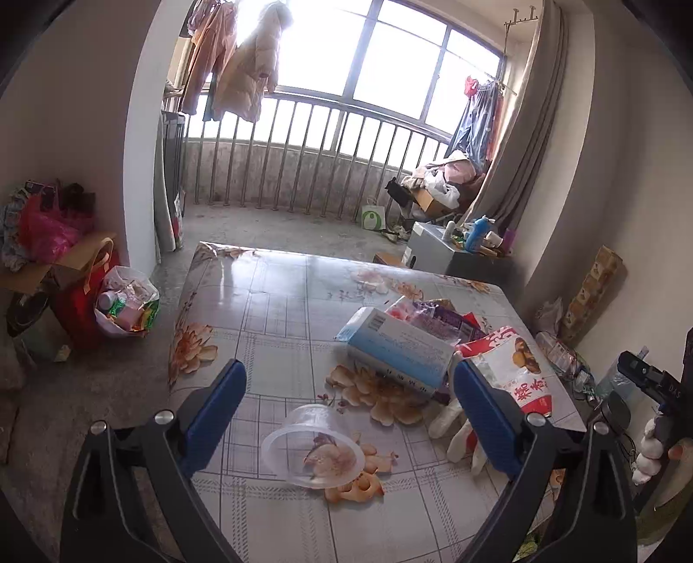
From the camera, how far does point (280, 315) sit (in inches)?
15.51

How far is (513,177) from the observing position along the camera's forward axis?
4.329 ft

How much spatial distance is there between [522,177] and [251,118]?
5.757 ft

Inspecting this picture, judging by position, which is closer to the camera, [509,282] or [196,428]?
[196,428]

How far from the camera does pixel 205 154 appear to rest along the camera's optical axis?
1.800m

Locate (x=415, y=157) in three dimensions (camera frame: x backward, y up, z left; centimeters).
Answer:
(-216.1, 122.7, -63.5)

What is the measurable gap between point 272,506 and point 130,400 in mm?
721

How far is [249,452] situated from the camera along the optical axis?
21.0cm

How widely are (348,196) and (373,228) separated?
0.363 meters

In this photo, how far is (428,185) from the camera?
1587 mm

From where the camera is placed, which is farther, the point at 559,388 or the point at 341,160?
the point at 341,160

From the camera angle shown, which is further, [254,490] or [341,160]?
[341,160]

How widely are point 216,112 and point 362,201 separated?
1.489m

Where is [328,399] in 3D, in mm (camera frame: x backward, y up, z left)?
(-292, -124, 20)

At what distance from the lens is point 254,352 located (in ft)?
1.049

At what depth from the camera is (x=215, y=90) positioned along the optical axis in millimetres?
1160

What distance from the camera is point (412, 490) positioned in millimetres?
210

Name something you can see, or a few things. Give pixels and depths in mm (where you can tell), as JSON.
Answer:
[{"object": "padded coat", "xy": [256, 73], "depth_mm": 1108}, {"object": "barred window", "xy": [390, 65]}, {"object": "grey curtain", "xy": [537, 129], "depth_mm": 1093}, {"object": "flowered worktop", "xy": [277, 303], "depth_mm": 414}]
